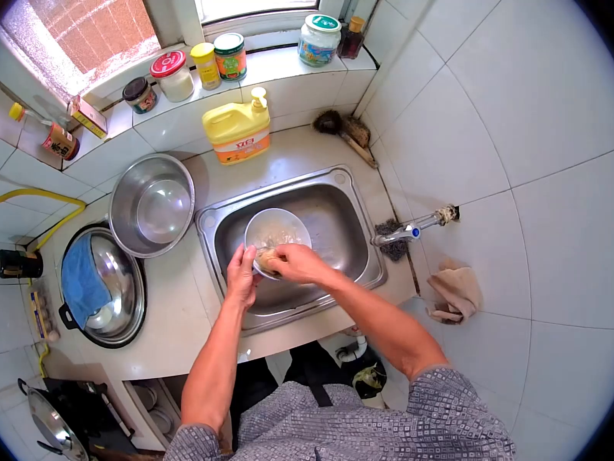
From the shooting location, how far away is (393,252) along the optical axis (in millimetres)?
660

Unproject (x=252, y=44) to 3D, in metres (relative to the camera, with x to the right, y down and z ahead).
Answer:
(-0.116, -0.419, 0.400)

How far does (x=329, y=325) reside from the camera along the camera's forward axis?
645mm

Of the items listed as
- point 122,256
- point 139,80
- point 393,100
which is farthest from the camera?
point 122,256

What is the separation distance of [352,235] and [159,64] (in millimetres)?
681

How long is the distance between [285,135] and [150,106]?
406 millimetres

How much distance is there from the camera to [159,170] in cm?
51.6

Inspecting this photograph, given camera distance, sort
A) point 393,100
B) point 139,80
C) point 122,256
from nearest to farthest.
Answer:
point 139,80, point 393,100, point 122,256

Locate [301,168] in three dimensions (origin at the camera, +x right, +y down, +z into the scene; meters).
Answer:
(-0.013, -0.176, 0.656)

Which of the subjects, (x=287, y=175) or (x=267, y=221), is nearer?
(x=267, y=221)

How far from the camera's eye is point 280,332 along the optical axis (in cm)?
61.5

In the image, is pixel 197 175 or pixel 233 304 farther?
pixel 197 175

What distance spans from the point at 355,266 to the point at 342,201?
21.2 cm

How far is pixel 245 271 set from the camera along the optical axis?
1.558 feet

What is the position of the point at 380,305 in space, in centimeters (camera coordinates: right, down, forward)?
(12.5, 12.6, 37.1)

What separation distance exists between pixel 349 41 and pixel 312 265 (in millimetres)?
502

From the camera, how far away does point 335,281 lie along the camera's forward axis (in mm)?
413

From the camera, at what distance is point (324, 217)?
77.0 cm

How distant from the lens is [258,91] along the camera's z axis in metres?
0.397

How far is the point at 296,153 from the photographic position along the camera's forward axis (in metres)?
0.663

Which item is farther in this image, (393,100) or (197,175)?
(197,175)

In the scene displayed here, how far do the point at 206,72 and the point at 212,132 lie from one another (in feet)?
0.441

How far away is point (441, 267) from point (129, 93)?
78.3cm
